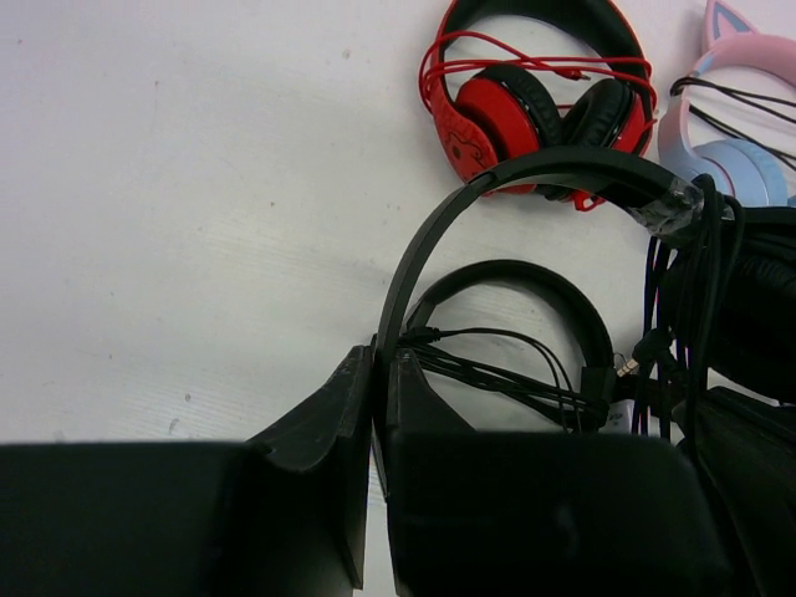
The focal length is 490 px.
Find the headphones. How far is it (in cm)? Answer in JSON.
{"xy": [501, 117], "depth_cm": 30.2}
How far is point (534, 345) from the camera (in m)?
0.35
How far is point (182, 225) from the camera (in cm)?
35.4
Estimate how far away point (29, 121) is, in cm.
34.5
